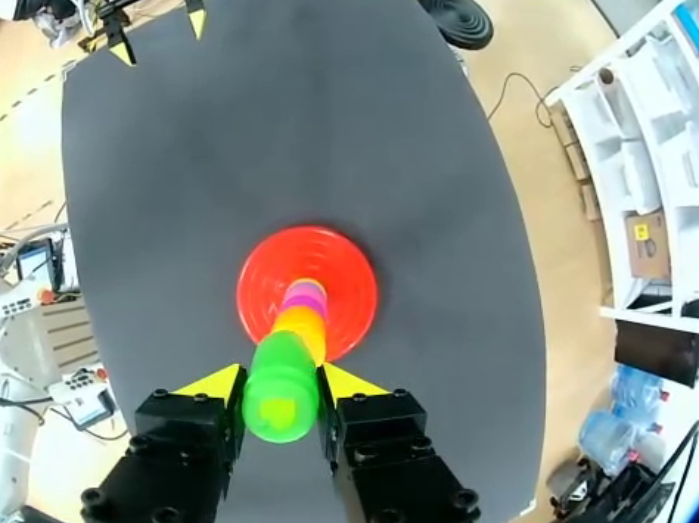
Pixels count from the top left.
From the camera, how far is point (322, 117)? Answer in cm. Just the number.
38.6
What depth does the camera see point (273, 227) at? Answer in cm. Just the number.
38.0
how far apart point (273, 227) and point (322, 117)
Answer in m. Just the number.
0.164
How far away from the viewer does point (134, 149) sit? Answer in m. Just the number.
0.361
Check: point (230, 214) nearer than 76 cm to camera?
Yes
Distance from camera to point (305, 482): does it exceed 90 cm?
No
